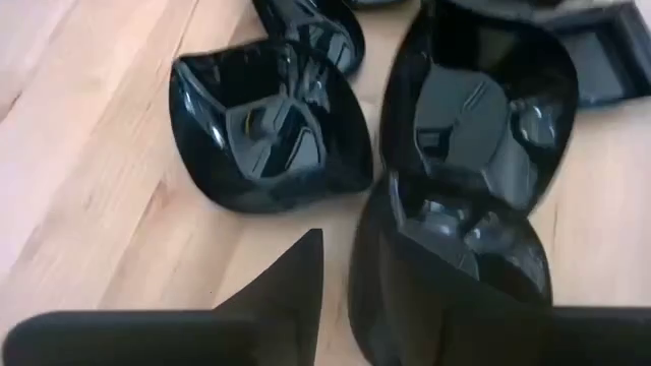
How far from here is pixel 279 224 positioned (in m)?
0.17

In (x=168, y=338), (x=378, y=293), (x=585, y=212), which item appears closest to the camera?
(x=168, y=338)

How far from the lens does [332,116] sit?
0.15 meters

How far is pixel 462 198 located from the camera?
5.32 inches

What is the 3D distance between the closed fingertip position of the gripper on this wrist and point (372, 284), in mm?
30

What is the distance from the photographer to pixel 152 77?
0.612 feet

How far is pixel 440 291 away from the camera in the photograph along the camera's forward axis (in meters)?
0.07

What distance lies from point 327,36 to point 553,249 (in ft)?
0.54

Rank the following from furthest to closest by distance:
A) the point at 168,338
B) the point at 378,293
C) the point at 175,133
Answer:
1. the point at 175,133
2. the point at 378,293
3. the point at 168,338

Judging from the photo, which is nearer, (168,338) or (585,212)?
(168,338)

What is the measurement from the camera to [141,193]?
169mm

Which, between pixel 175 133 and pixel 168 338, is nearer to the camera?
pixel 168 338

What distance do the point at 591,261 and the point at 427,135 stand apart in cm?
11.3

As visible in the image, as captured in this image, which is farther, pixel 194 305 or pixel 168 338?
pixel 194 305

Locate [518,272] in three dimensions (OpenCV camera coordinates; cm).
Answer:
(7.9, 3.5, 13.2)

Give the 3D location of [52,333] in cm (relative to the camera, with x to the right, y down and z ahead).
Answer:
(-2.8, 1.6, 3.4)

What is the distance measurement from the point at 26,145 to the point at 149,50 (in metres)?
0.08

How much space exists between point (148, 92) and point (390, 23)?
146 millimetres

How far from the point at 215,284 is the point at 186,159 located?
0.06 m

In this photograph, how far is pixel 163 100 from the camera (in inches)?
7.21

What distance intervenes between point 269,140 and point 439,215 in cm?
7.8

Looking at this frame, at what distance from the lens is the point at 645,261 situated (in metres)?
0.17

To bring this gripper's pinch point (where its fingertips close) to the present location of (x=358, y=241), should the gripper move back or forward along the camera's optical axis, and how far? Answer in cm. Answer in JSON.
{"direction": "forward", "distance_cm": 3.1}

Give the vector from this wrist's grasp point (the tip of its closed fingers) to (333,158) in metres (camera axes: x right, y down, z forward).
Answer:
(-0.006, -0.030, 0.036)

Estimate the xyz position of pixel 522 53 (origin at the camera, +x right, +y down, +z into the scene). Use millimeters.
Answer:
(87, -58, 142)

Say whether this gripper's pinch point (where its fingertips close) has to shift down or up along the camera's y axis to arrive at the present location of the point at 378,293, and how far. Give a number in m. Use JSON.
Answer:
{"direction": "down", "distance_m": 0.023}

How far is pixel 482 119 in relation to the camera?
0.473 ft
